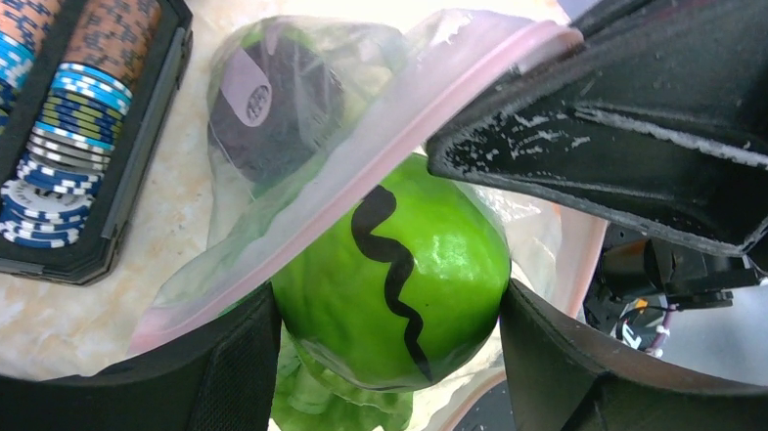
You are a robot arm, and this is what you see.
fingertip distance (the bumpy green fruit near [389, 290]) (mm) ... 41
